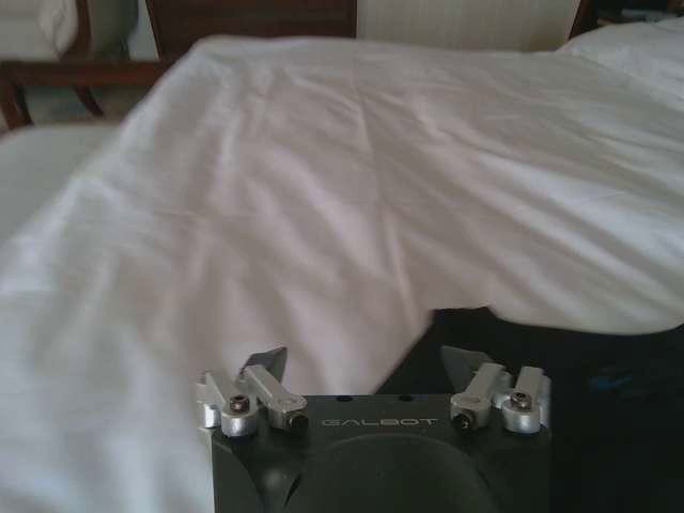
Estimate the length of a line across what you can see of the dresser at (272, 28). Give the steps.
True size ≈ 112.8 cm
Opposite edges: (153, 28), (355, 28)
Apparent size = 355 - 153 = 202 px
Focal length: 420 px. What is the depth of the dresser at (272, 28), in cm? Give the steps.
Distance from the camera = focal length * true size / apparent size = 420 * 112.8 / 202 = 234.5 cm
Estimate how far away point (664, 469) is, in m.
0.26
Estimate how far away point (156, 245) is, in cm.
43.0
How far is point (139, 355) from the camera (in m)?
0.32
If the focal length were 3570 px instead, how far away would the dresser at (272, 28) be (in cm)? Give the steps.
Distance from the camera = focal length * true size / apparent size = 3570 * 112.8 / 202 = 1993.5 cm
